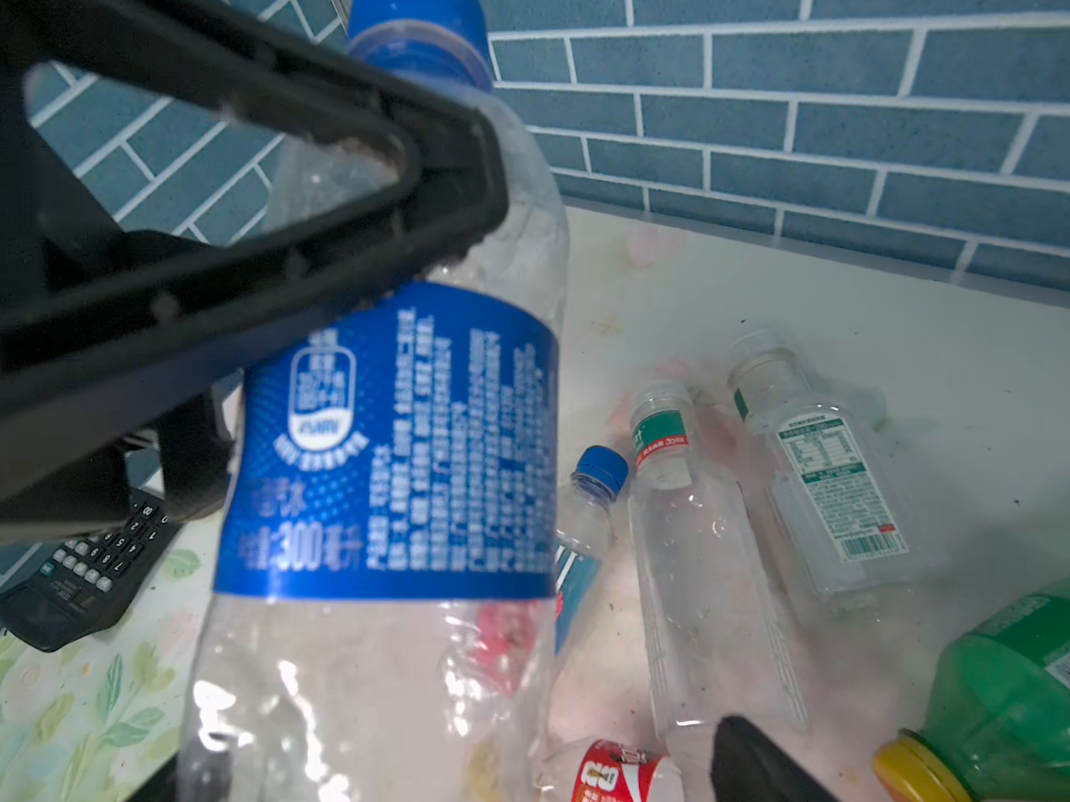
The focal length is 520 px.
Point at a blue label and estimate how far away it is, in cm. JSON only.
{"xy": [393, 498], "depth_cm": 6.6}
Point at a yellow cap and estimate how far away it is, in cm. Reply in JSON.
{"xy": [923, 783], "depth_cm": 20.2}
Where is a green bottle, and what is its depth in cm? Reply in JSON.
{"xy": [1061, 693], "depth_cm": 18.8}
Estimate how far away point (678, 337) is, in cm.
40.3
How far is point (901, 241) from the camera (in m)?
0.384
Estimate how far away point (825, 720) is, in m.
0.255
